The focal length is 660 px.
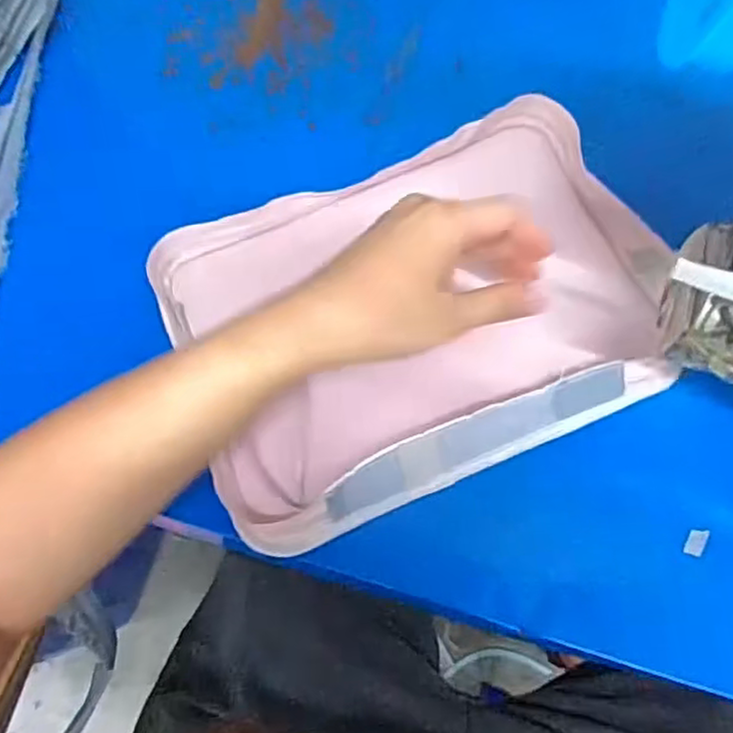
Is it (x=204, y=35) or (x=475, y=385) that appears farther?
(x=204, y=35)

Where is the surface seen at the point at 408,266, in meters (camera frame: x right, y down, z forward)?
(0.020, -0.048, 0.314)

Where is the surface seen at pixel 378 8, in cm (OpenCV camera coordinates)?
(1.1, -30.1, 55.3)

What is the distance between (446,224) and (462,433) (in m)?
0.144

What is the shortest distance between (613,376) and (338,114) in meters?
0.303

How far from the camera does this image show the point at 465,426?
1.343ft

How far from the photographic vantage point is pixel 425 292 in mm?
320

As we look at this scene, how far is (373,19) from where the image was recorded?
55.1 centimetres

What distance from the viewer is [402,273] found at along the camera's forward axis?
31.4 centimetres

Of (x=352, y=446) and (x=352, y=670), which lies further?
(x=352, y=670)

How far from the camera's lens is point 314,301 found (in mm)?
315

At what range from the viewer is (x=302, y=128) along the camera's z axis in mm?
538

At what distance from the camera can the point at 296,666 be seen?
0.485 m

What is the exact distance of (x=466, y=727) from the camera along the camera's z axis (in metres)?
0.487

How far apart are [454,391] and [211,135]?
0.295m

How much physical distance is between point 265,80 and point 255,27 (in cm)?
5.1

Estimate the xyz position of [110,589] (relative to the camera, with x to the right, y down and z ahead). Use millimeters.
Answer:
(-401, 349, 1029)

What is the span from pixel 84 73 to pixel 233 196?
166 mm

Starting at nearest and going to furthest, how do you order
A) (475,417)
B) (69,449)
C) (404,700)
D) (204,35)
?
(69,449) < (475,417) < (404,700) < (204,35)

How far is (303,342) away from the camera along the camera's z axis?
1.031ft

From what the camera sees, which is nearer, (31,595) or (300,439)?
(31,595)

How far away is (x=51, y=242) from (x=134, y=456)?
28.1 centimetres

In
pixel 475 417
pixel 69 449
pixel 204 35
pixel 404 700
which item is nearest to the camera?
pixel 69 449
